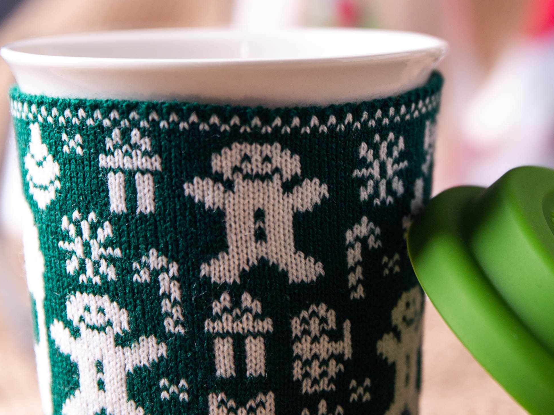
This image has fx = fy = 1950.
Q: From the camera's point of view, which is nearer: the white ceramic mug located at <224, 86> or the white cup rim located at <220, 50>?
A: white ceramic mug
Q: I'd like the real length of the white cup rim located at <220, 50>, please. [inches] Just the number.
A: 3.7
Q: What's the spatial distance between the white ceramic mug located at <224, 86> and the white cup rim located at <220, 50>, in inches? Just the number.
A: 2.6
